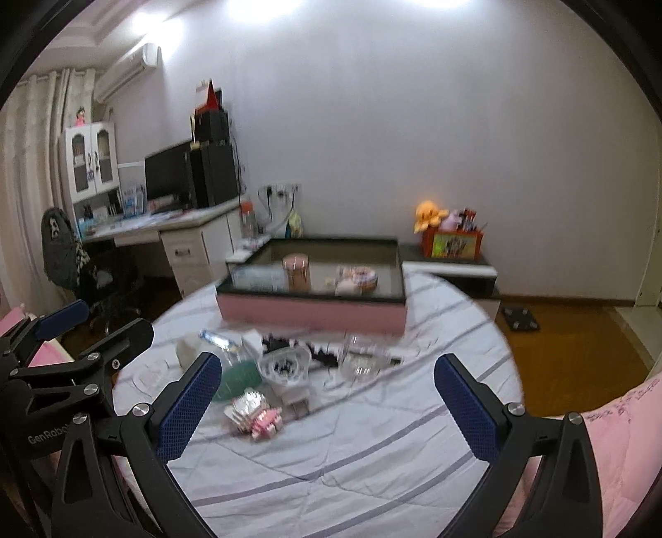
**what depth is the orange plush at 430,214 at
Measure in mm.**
Roughly 1203 millimeters from the viewpoint.

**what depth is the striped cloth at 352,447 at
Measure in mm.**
Roughly 188 millimeters from the viewpoint.

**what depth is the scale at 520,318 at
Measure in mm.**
Roughly 1295 millimeters from the viewpoint.

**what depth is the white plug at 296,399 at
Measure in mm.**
Roughly 225 millimeters from the viewpoint.

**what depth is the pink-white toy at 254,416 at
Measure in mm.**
Roughly 204 millimeters from the viewpoint.

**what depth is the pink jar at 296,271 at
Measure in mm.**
Roughly 404 millimeters from the viewpoint.

